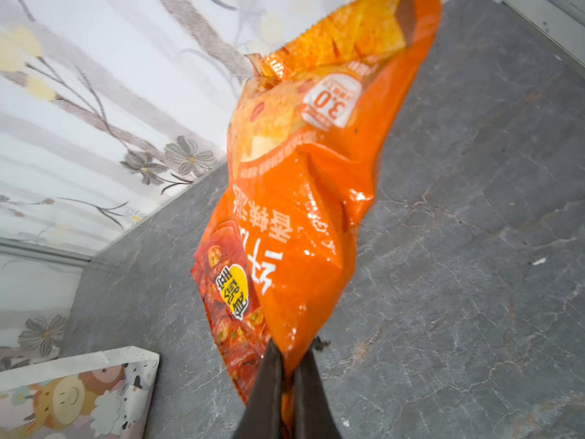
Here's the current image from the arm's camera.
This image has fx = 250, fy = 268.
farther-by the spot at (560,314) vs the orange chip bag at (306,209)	10cm
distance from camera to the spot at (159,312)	46cm
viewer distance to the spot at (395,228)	26cm
